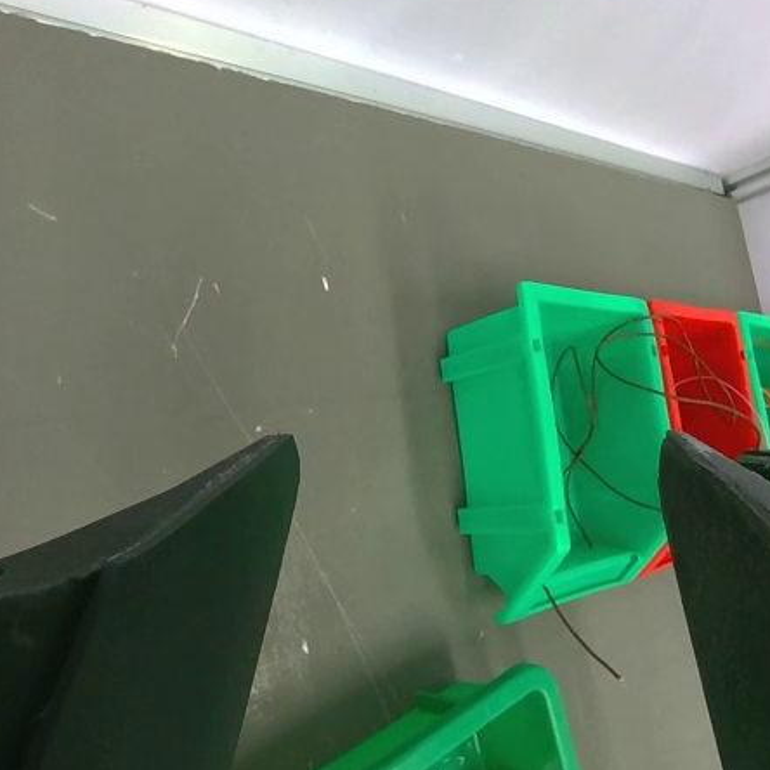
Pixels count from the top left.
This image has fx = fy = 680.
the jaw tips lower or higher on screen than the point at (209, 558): Higher.
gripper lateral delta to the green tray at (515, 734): Right by 0.9 inches.
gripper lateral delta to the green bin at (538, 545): Right by 1.4 inches.
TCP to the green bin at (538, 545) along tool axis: 2.9 inches.
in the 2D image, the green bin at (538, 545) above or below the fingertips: Below.
